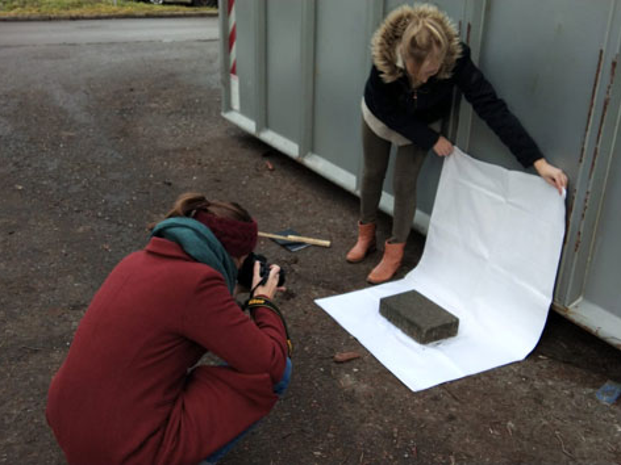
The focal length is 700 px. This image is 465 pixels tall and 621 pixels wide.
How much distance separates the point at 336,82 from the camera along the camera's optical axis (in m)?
5.02

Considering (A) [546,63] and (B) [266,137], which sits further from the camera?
(B) [266,137]

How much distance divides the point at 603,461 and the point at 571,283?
0.91 m

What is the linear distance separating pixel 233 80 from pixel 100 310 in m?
4.85

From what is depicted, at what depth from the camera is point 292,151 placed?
5.79 meters

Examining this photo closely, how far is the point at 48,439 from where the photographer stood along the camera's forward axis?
9.41 ft

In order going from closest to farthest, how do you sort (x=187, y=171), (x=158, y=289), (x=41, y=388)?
(x=158, y=289) → (x=41, y=388) → (x=187, y=171)

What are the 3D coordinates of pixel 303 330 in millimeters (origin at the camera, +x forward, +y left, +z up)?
(3713, 39, -518)

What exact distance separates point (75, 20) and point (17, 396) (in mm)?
14776

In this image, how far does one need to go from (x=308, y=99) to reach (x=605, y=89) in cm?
269

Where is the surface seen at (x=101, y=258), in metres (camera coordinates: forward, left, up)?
(4.48, 1.34, -0.16)

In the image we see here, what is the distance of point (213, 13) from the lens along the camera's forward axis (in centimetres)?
1764

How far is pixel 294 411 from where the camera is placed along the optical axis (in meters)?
3.08

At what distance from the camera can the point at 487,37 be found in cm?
368

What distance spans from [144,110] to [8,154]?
177 centimetres

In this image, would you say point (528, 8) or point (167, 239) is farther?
point (528, 8)

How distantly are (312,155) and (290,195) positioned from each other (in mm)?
361

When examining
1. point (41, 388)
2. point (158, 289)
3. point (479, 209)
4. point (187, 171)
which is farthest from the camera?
point (187, 171)

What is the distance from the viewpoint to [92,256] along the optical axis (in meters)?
4.50

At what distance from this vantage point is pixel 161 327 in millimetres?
2028

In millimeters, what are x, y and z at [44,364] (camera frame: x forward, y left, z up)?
(3364, 1286, -638)

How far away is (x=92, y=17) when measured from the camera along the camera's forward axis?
53.9 ft
